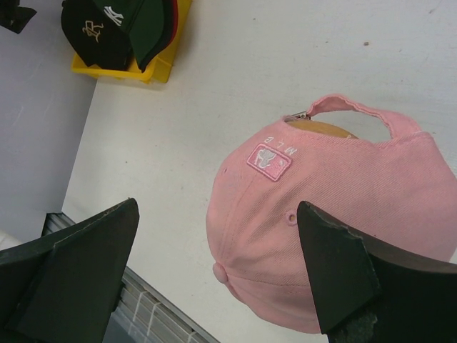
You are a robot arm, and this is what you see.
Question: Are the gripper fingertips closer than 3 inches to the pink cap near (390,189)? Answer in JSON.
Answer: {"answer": false}

